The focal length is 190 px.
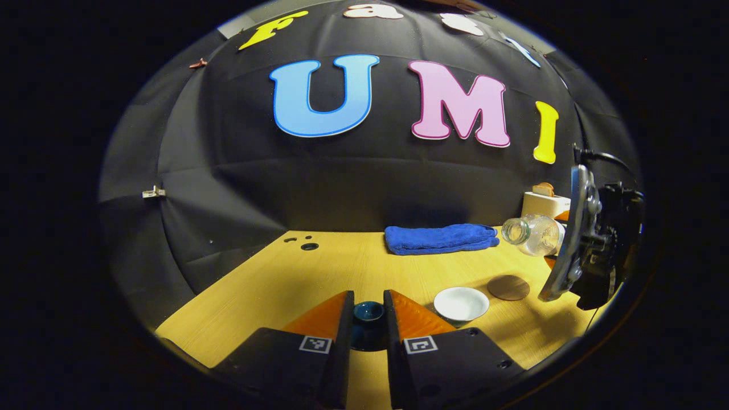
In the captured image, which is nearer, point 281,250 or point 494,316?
point 494,316

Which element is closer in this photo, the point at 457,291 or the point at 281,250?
the point at 457,291

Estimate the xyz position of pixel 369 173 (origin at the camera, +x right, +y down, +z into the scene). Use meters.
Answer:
(0.015, -0.107, 0.506)

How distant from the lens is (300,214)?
0.595m

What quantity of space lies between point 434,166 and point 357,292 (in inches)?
16.56

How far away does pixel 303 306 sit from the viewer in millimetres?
248

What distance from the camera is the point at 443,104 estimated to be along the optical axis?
403mm

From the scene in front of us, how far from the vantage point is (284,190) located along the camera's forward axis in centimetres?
53.9

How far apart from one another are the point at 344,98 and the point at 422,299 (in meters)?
0.557

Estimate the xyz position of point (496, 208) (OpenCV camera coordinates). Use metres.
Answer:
(0.474, 0.007, 0.526)

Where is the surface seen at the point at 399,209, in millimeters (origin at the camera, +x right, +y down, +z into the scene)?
(109, 8, 557)

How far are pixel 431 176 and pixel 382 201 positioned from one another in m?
0.174

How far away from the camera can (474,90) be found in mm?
362

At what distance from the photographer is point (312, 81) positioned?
379 mm

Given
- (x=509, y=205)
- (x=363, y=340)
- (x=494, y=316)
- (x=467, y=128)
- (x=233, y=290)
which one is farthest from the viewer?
(x=509, y=205)

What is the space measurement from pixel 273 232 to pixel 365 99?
607 mm

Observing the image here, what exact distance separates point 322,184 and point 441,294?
0.451 meters

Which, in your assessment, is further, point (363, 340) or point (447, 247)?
point (447, 247)

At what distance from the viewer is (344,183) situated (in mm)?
524

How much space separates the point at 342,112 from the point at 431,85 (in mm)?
278

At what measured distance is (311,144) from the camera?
0.462 metres

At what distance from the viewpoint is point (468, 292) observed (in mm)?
205

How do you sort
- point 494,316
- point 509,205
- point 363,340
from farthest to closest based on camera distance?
point 509,205 → point 494,316 → point 363,340
